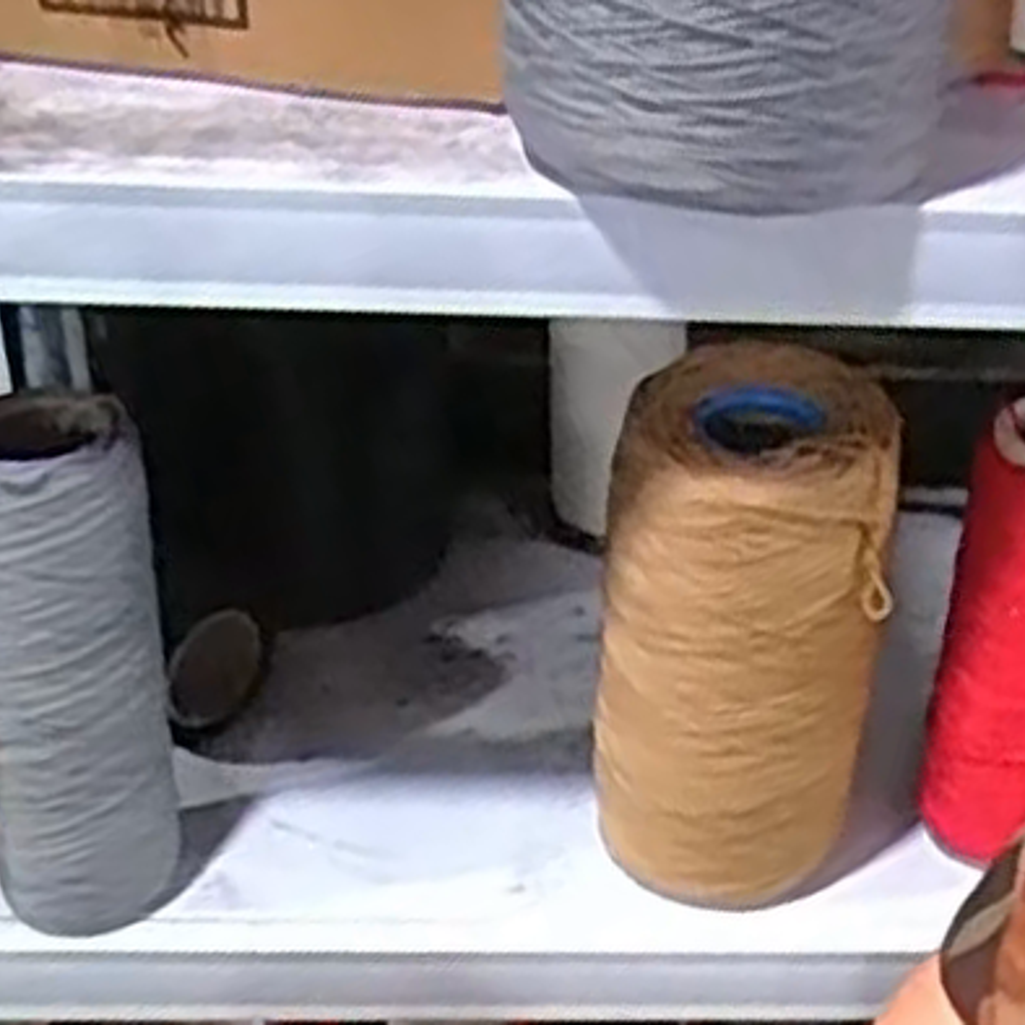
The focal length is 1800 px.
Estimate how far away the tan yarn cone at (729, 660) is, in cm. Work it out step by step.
Opposite edges: (765, 342), (725, 909)
Actual size ~ 31.2 cm
Size in the image = sqrt((765 - 725)**2 + (909 - 342)**2) = 568 px
Distance from the camera = focal length * actual size / size in the image = 1800 * 31.2 / 568 = 98.9 cm
